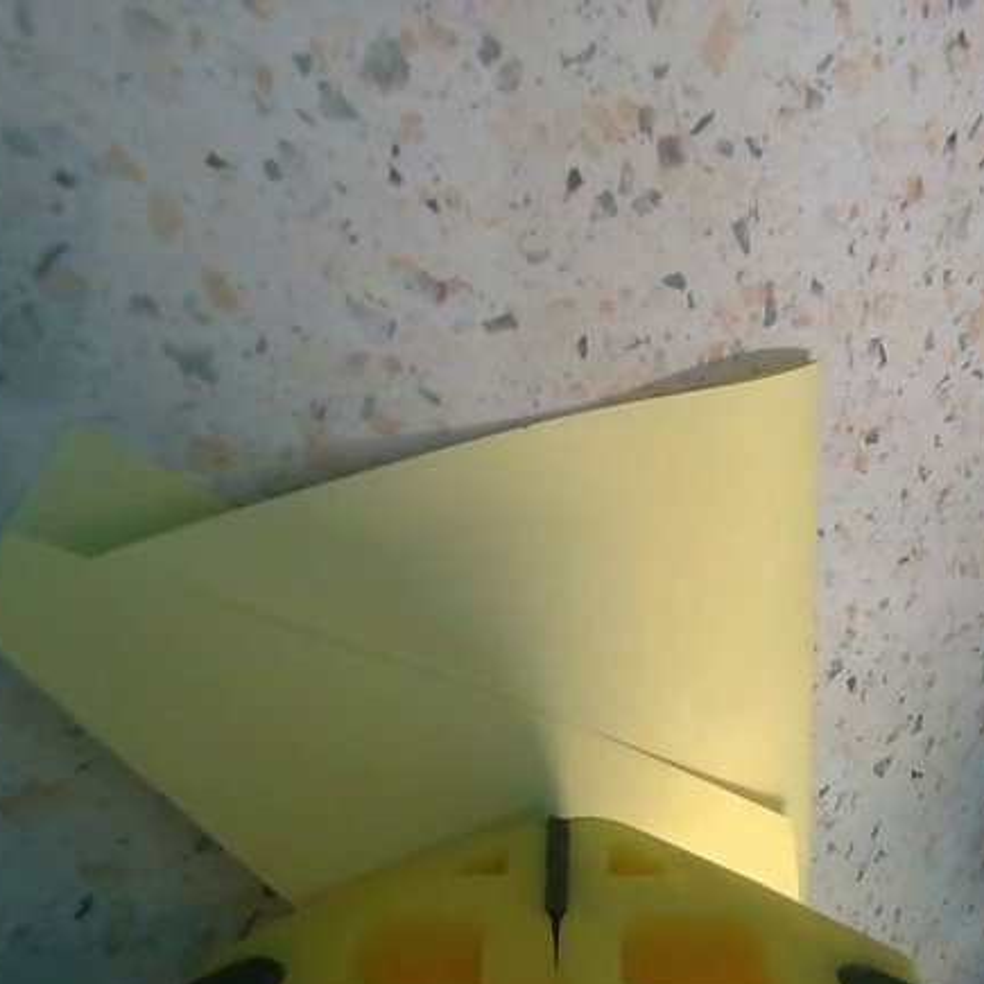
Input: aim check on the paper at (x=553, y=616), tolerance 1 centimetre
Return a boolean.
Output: false
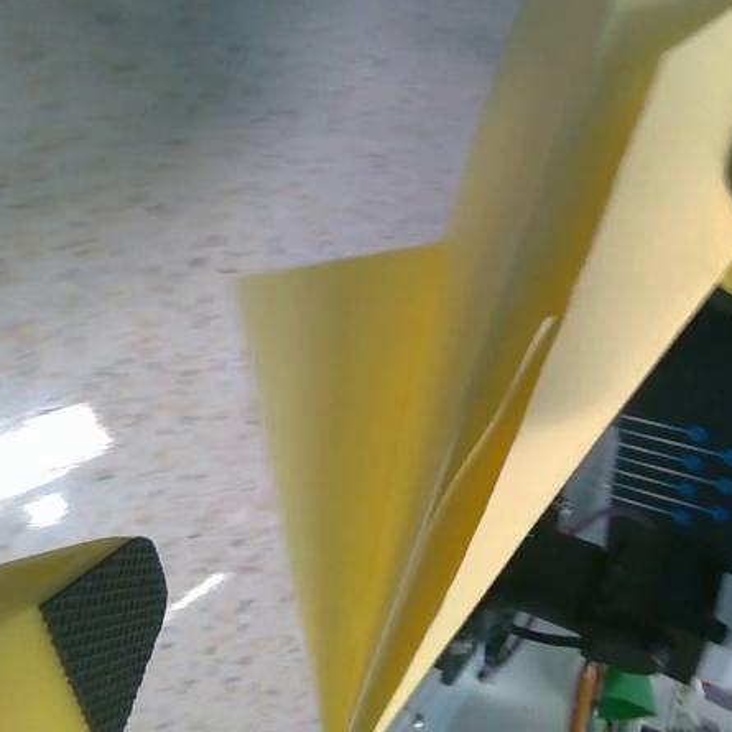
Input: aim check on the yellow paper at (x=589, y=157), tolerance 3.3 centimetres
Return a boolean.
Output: false
